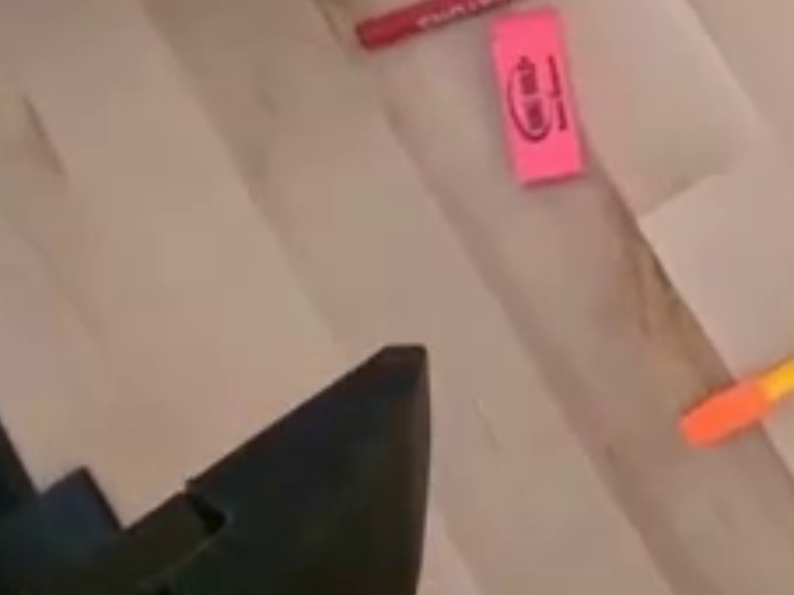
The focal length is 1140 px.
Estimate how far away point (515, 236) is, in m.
0.326
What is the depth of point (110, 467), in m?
0.337
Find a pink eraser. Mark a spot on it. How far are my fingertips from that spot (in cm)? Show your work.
Where the fingertips would meet: at (656, 390), depth ≈ 10.9 cm
Pink eraser: at (536, 103), depth ≈ 32.3 cm
Ahead = object depth - fingertip depth = 32.3 - 10.9 = 21.4 cm
Right of the fingertips ≈ -1.3 cm
Down from the fingertips ≈ -4.5 cm
Total distance = √(ahead² + right² + down²) = √(21.4² + (-1.3)² + (-4.5)²) = 21.9 cm
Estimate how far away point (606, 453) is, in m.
0.318
